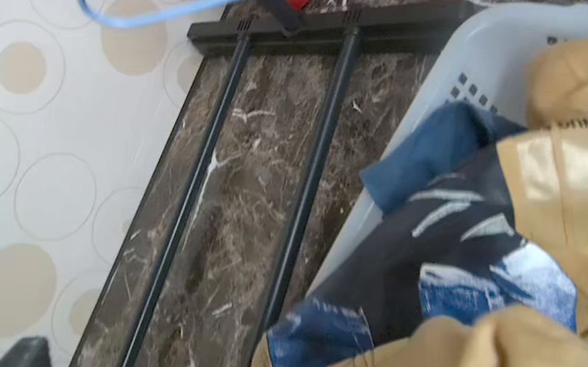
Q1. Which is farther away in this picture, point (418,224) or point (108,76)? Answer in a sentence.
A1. As for point (418,224) and point (108,76), the farther away is point (108,76).

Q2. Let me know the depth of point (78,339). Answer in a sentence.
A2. Point (78,339) appears at a camera distance of 65.0 cm.

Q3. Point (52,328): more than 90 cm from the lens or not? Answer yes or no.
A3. no

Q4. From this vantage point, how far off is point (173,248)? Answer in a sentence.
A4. The distance between the lens and point (173,248) is 54.1 cm.

